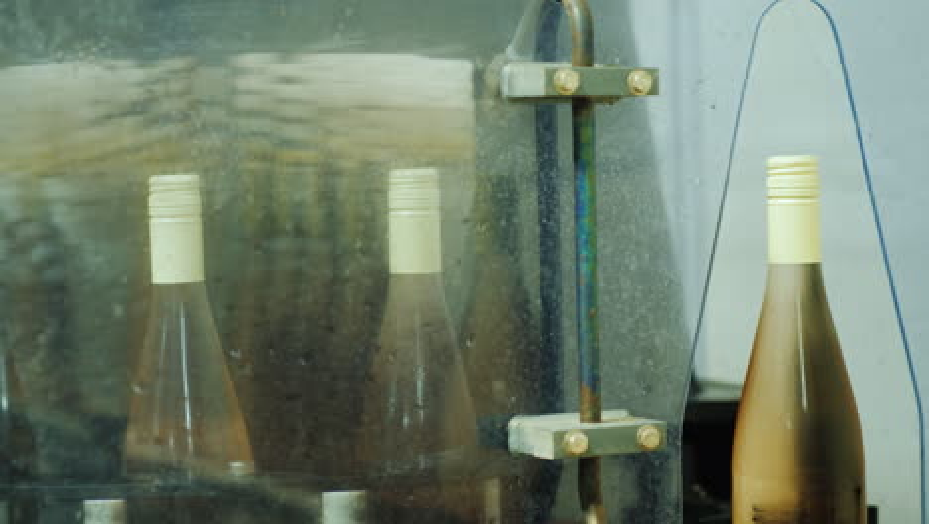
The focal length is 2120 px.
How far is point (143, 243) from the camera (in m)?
1.125
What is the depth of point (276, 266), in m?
1.135
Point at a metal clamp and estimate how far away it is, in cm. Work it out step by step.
Position in the image: (584, 435)
Edge pixels: (509, 435), (665, 433)
Span in the image = √((665 − 509)² + (435 − 433)²) = 156 px
True span ≈ 8.6 cm
Distance = focal length × true span ÷ span in the image = 2120 × 8.6 ÷ 156 = 116.9 cm
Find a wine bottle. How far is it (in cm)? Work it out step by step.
Position in the image: (181, 354)
Edge pixels: (173, 175), (189, 477)
Span in the image = √((189 − 173)² + (477 − 175)²) = 302 px
True span ≈ 16.2 cm
Distance = focal length × true span ÷ span in the image = 2120 × 16.2 ÷ 302 = 113.7 cm
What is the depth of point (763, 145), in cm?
126.2
